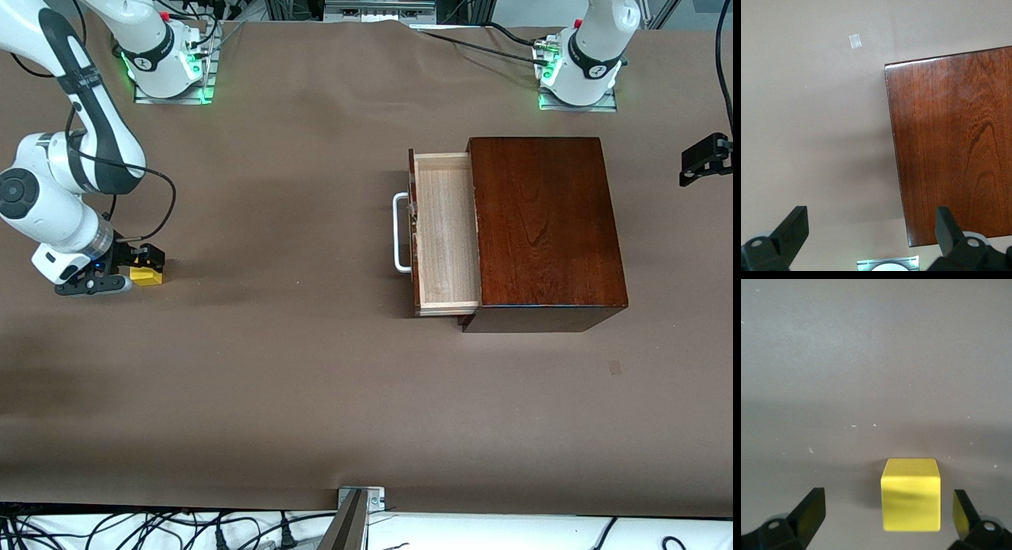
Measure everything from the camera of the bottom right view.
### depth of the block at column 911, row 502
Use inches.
7.2

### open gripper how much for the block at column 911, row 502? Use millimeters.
50

